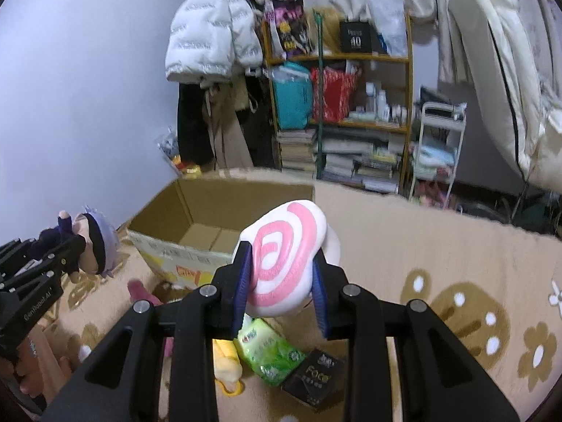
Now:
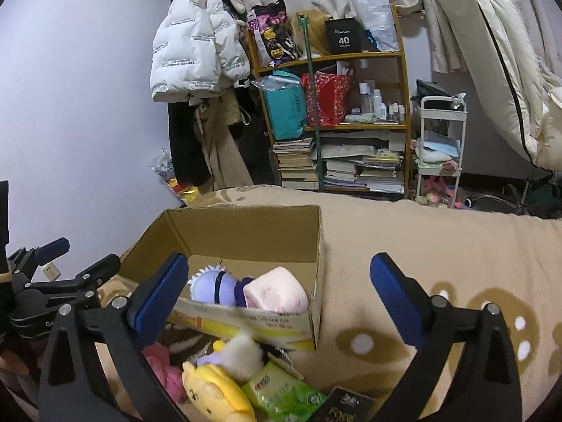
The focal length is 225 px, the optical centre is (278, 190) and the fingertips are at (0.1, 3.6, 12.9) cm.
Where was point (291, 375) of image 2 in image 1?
[275, 331]
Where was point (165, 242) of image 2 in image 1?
[172, 209]
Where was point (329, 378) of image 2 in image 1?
[309, 338]
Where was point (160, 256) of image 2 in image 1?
[167, 221]
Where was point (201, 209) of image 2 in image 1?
[210, 179]
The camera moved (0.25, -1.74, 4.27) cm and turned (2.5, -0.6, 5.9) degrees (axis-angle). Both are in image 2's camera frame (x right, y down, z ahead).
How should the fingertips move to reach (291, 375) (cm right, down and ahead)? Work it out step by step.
Same point in image 1: (275, 331)
Lens distortion: too large to triangulate
Depth by eye ≈ 16.8 cm
Right of the camera ≈ 1.2 cm
Down from the camera ≈ 18.5 cm
Offset = (right, down, depth) - fingertips = (1.2, 18.5, 16.8) - (0.1, 3.6, 12.9) = (1.1, 14.9, 3.9) cm
Would the fingertips close on that exact spot? no
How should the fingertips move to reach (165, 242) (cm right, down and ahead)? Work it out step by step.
Same point in image 1: (172, 209)
Lens distortion: too large to triangulate
Depth by eye ≈ 32.1 cm
Right of the camera ≈ -18.2 cm
Down from the camera ≈ 8.3 cm
Offset = (right, down, depth) - fingertips = (-18.2, 8.3, 32.1) - (0.1, 3.6, 12.9) = (-18.3, 4.7, 19.2) cm
Would the fingertips close on that exact spot? no
